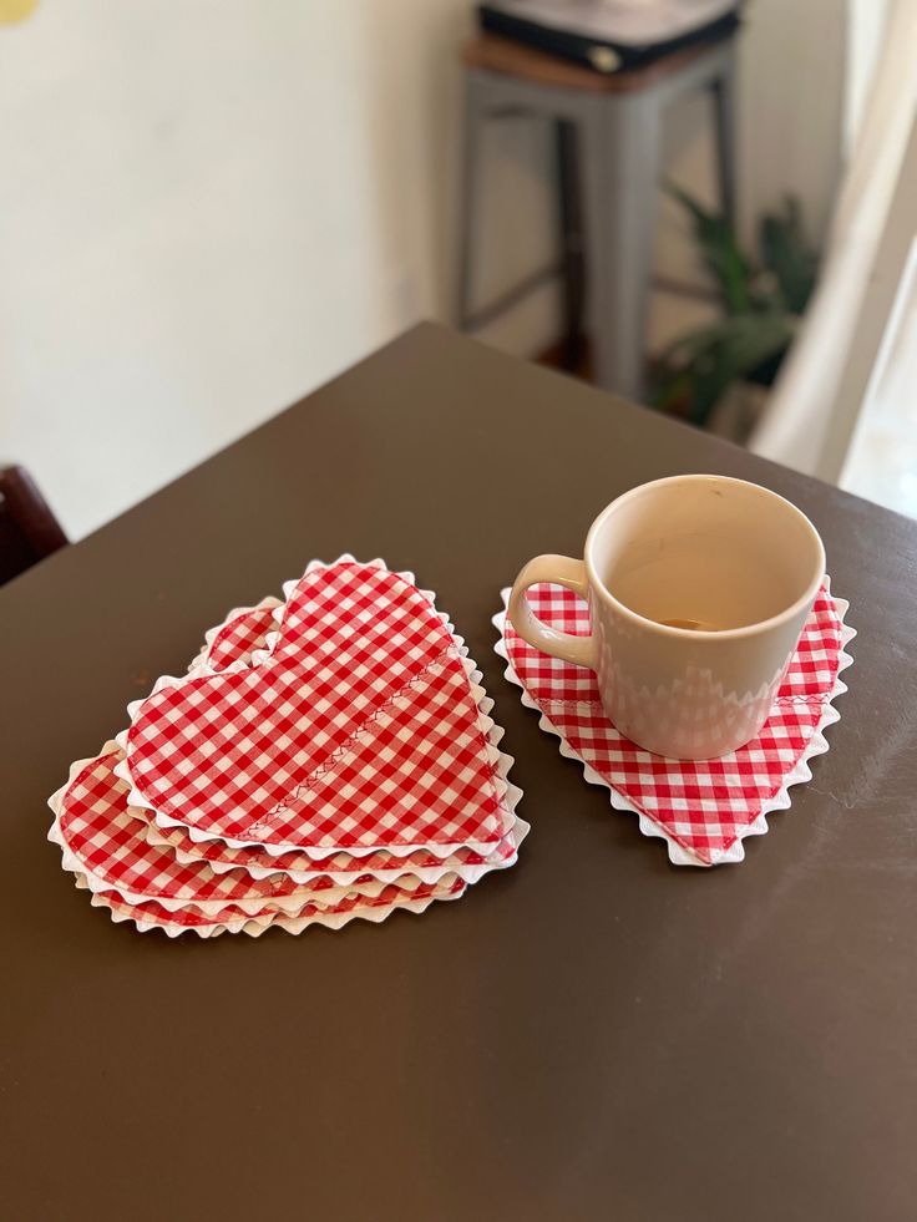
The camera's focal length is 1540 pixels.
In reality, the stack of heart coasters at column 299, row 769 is 16 cm wide.
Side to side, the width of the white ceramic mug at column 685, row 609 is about 8 cm.
